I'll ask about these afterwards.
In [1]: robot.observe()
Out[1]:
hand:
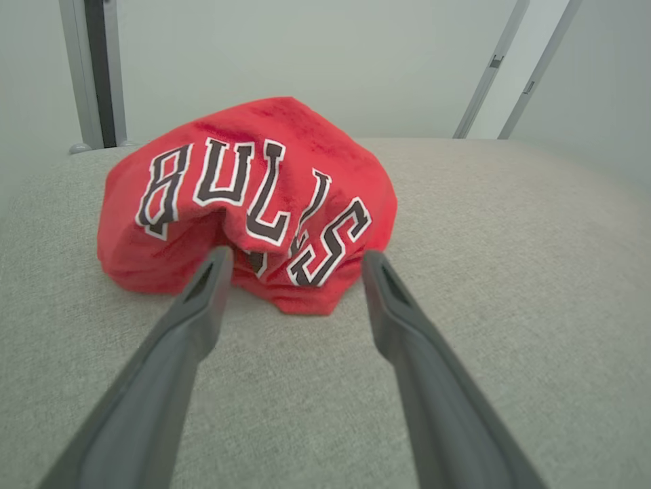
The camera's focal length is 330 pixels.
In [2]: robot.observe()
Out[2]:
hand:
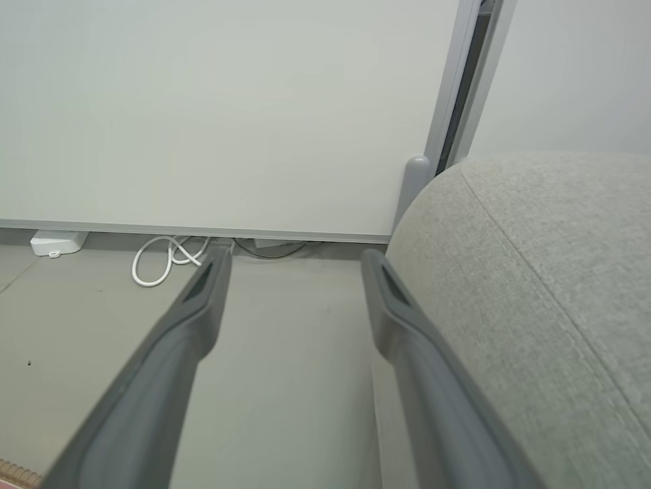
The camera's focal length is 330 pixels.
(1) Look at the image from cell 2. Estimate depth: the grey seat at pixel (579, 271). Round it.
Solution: Close to 6 inches.
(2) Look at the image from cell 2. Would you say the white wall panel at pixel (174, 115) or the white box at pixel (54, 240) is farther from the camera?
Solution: It's the white box.
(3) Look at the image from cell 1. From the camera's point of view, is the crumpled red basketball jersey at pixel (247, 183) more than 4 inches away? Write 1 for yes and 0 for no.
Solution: 1
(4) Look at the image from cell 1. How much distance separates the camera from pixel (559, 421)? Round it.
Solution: Close to 8 inches.
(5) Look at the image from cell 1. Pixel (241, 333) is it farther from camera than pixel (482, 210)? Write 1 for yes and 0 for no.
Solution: 0
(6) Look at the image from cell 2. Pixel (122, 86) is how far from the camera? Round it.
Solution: Estimated at 19 inches.
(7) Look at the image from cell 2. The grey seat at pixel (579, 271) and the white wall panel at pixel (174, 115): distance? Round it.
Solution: Best guess: 22 inches.
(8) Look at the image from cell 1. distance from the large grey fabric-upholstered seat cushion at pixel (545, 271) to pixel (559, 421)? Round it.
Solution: Best guess: 6 inches.
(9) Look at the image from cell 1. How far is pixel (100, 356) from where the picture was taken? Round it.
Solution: 7 inches, roughly.
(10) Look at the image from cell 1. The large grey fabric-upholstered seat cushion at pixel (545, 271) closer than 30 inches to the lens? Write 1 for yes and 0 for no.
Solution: 1
